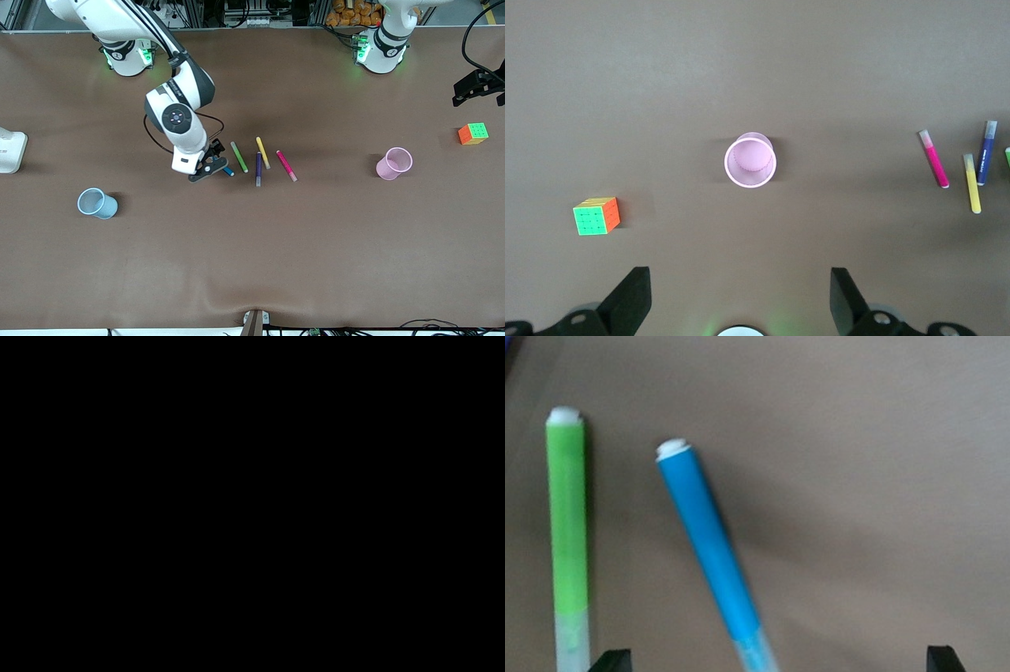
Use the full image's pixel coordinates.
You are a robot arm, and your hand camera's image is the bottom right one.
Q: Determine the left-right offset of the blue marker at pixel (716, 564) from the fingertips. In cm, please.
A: Left 3.3 cm.
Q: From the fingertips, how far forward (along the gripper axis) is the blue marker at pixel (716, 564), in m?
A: 0.066 m.
